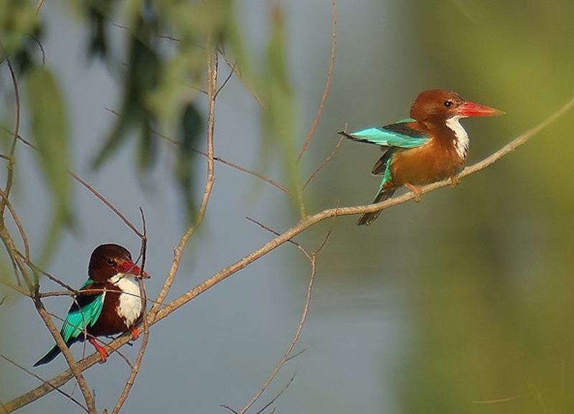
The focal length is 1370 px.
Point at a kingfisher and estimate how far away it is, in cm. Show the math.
Pixel: (422, 145)
Opposite edges: (357, 221), (471, 102)
Size in the image = √((471 − 357)² + (221 − 102)²) = 165 px
True size ≈ 19.5 cm
Depth = focal length × true size ÷ size in the image = 1370 × 19.5 ÷ 165 = 161.9 cm
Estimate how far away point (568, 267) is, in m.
1.747
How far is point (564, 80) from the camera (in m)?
1.604
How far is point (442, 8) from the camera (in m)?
1.885
